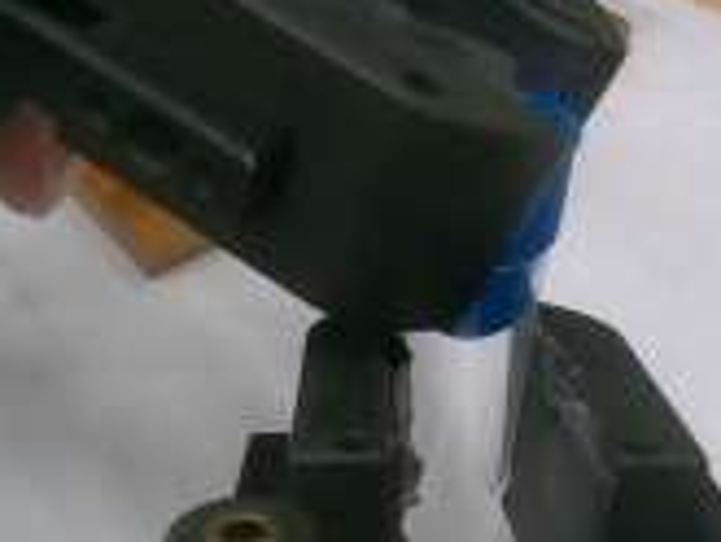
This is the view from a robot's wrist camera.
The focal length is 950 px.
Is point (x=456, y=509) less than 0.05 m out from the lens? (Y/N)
N
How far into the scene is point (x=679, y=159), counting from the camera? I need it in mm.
~365 mm
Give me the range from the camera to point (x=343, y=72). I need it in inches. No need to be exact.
~4 in
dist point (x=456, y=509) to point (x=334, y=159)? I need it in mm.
~37 mm
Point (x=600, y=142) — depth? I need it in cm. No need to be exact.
~37 cm
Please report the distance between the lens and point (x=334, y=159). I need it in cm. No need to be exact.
~10 cm
